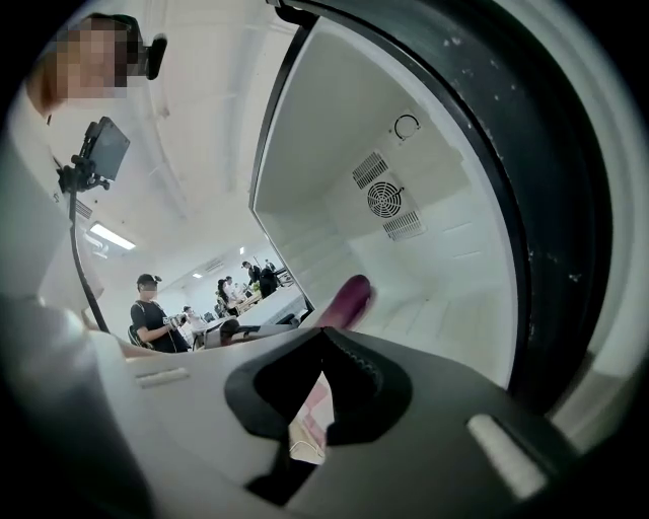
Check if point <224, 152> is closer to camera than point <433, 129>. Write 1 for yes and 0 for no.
0

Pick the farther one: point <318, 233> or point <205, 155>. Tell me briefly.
Of point <318, 233> and point <205, 155>, the one with the larger depth is point <205, 155>.

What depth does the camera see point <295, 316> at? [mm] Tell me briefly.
Point <295, 316> sits 1236 mm from the camera.

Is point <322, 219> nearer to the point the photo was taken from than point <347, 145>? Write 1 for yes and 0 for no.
0

